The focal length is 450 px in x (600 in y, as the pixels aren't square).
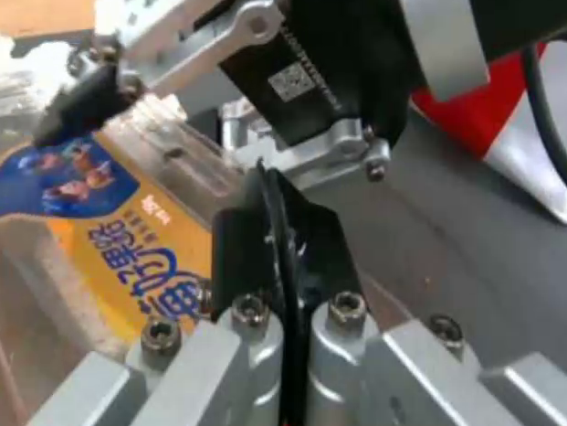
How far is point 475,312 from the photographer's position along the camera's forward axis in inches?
7.49

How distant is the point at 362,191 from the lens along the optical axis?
0.242m

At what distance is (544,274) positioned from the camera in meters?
0.211

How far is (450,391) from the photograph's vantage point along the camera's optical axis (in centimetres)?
7.7

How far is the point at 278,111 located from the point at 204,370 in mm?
78

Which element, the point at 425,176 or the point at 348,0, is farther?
the point at 425,176

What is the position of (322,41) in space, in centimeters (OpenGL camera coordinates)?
(1.0, 3.4, -12.0)

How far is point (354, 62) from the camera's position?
4.94 inches

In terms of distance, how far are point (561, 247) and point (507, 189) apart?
0.039 metres

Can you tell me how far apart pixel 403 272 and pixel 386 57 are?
0.325 feet

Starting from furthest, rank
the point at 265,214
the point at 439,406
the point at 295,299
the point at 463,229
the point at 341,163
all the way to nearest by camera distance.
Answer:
the point at 463,229
the point at 341,163
the point at 265,214
the point at 295,299
the point at 439,406

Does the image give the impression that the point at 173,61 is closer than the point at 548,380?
No

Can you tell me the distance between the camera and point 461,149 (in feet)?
0.937

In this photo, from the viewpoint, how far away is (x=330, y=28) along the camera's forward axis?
117 mm

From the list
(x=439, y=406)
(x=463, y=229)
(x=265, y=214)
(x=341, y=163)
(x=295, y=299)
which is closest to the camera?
(x=439, y=406)

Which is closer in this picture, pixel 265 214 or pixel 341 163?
pixel 265 214

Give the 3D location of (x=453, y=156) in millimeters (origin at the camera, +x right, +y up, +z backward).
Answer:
(100, 25, -278)

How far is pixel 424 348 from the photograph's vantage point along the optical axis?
0.085 m

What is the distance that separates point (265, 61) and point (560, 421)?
90mm

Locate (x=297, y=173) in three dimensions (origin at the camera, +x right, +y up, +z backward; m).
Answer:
(0.004, 0.010, -0.154)

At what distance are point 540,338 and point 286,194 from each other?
0.389 ft

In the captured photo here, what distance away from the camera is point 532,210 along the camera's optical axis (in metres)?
0.246
